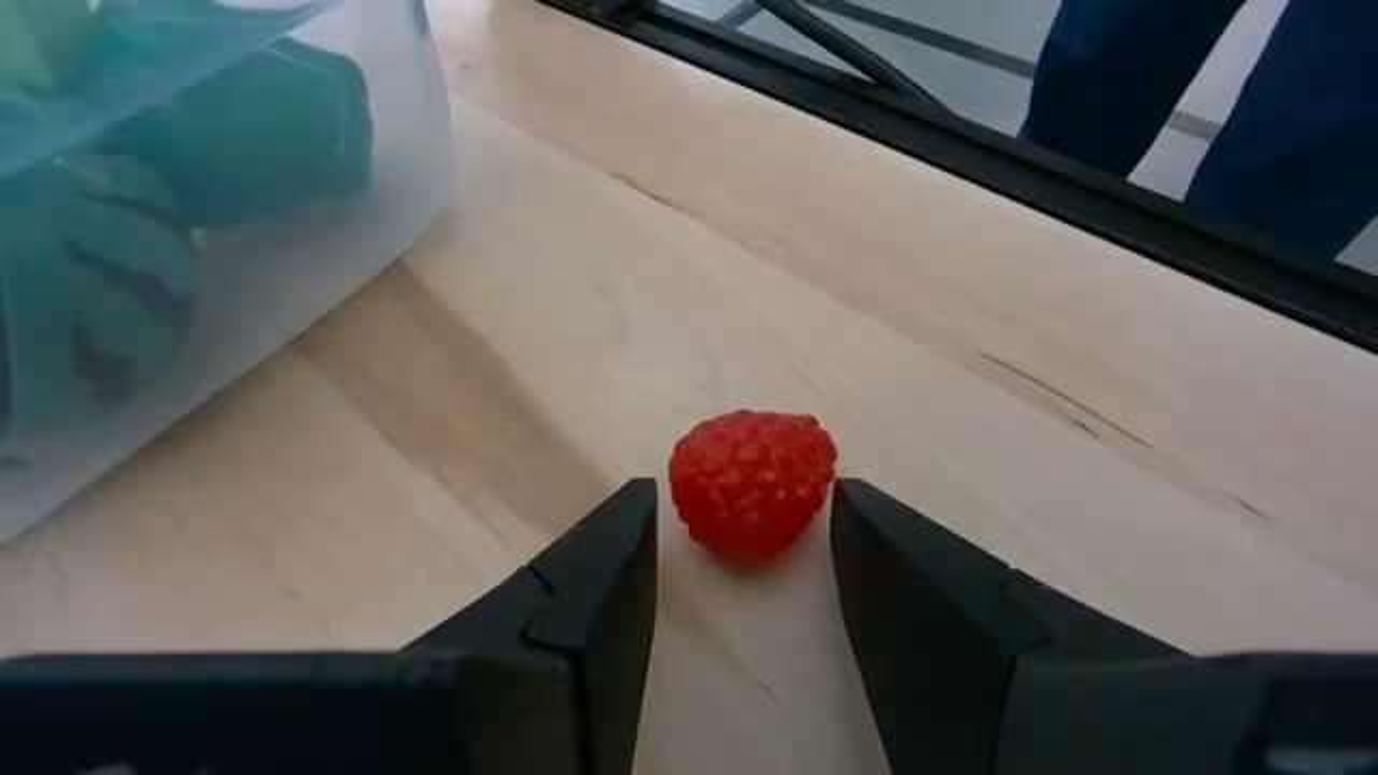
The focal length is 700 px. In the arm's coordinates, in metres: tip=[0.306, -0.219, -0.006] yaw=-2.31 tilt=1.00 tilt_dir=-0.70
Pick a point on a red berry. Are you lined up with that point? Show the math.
Red berry: pixel (750, 483)
Where the gripper would land, going straight down: (758, 514)
Error right in the picture ≈ -0.001 m
Error up in the picture ≈ 0.000 m
Picture right, in the arm's axes = (cos(yaw), sin(yaw)) = (cos(-2.31), sin(-2.31)) = (-0.674, -0.739)
Picture up, in the arm's axes = (-sin(yaw), cos(yaw)) = (0.739, -0.674)
Move = error right × picture right + error up × picture up = -0.001 × (-0.674, -0.739) + 0.000 × (0.739, -0.674) = (0.001, 0.001) m
New position = tip + move = (0.306, -0.219) + (0.001, 0.001) = (0.307, -0.218) m
Length of the move = √(0.001² + 0.001²) = 0.001 m
Lined up (within 0.02 m)? 0.001 < 0.02, so yes
